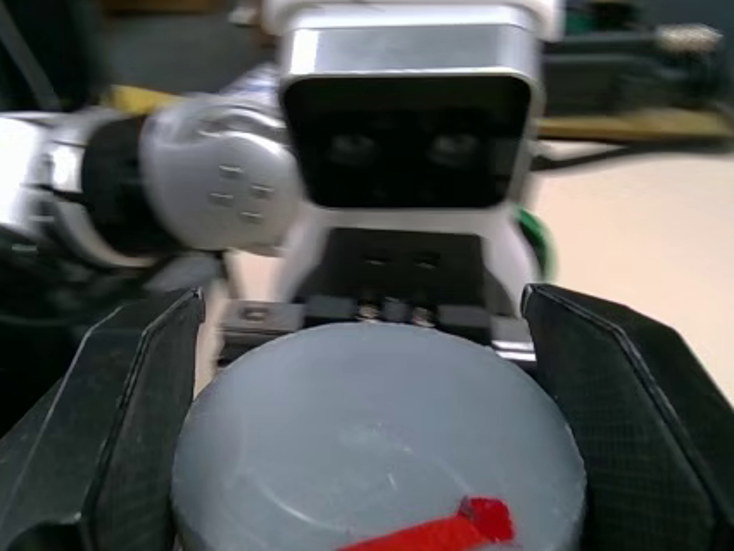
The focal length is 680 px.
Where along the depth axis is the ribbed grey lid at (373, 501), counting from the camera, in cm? 7.1
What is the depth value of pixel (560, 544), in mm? 70
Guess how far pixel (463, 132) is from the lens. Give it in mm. 117
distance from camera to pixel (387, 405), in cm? 8.3
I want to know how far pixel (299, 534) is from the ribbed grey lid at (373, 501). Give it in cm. 0.9
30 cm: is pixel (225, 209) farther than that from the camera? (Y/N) N.
